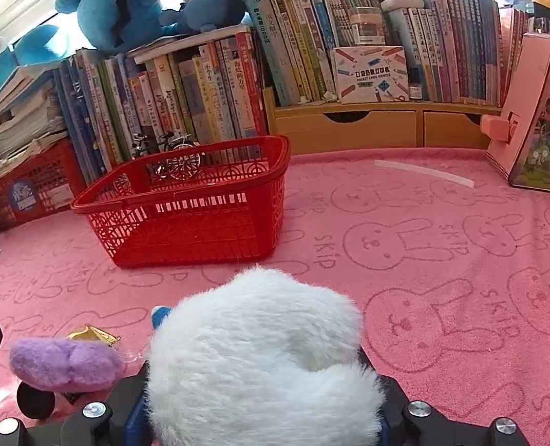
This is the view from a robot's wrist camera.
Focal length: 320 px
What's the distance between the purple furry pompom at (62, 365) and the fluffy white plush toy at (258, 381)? 0.15m
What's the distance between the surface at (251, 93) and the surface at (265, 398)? 0.48m
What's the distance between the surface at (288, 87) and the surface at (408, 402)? 0.52m
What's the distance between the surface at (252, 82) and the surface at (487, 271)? 0.41m
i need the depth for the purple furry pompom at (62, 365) 0.14m
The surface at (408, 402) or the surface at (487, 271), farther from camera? The surface at (487, 271)
